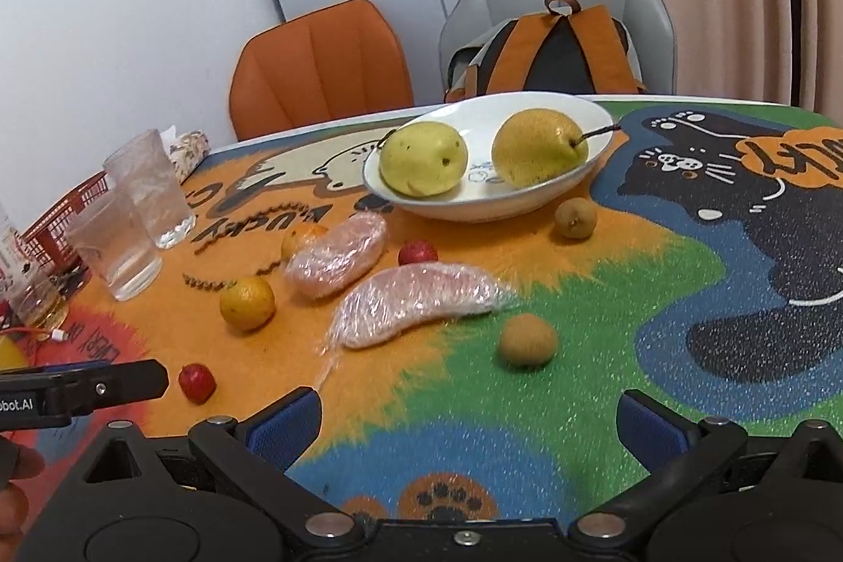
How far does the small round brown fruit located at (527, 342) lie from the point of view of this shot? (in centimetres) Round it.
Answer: Maybe 22 centimetres.
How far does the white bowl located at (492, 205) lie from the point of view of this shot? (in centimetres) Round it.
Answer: Maybe 29 centimetres.
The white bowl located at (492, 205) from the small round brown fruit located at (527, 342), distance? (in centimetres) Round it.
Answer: About 11 centimetres.
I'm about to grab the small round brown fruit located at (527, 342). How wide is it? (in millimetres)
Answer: Somewhere near 28 millimetres.
